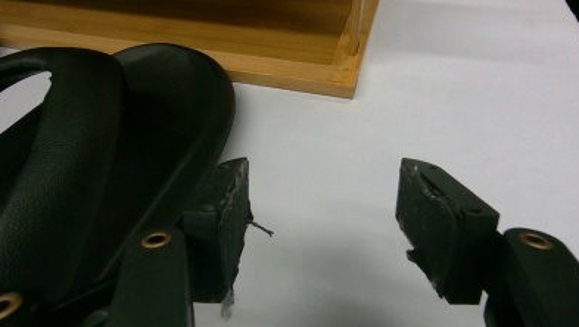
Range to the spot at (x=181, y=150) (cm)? About 17 cm.
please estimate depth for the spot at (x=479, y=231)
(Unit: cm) Roughly 7 cm.
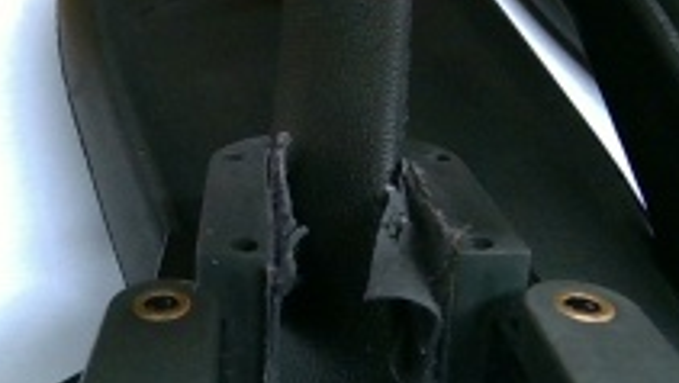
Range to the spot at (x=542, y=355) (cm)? About 7 cm.
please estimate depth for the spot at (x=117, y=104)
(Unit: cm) Roughly 15 cm.
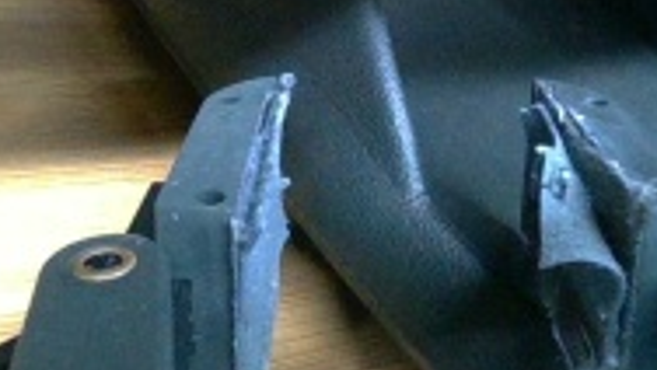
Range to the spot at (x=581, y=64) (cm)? About 17 cm.
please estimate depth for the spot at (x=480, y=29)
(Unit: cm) Roughly 18 cm.
